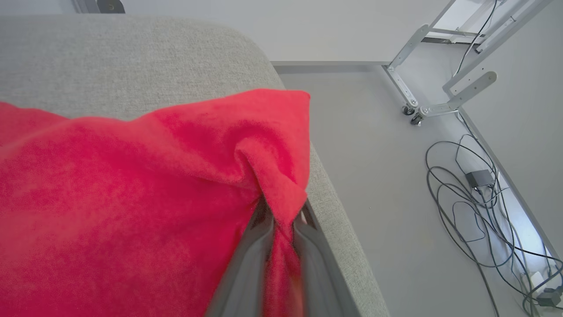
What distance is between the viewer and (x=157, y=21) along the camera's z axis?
251mm

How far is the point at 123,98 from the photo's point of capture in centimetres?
18.7

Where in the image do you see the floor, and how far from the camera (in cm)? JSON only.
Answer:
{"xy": [374, 154], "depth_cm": 61.3}

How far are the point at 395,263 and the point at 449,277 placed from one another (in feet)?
0.48

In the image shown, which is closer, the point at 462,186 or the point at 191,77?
the point at 191,77

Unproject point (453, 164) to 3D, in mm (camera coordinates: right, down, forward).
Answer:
(540, 23, 676)

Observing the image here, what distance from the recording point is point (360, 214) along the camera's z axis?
1.707ft

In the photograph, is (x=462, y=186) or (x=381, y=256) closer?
(x=381, y=256)

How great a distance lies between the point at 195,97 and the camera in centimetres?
20.7

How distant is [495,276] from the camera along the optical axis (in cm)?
53.0

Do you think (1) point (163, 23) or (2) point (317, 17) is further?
(2) point (317, 17)

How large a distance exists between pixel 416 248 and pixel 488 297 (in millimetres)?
224

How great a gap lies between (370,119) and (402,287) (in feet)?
1.50

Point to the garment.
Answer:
(132, 185)

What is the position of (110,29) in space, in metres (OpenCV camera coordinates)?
(-0.186, -0.139, 0.227)

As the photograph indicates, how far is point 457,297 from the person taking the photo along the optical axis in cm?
48.1

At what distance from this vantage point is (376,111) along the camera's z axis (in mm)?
710

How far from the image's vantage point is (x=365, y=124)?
664 millimetres

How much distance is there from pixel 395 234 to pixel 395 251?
1.51 inches
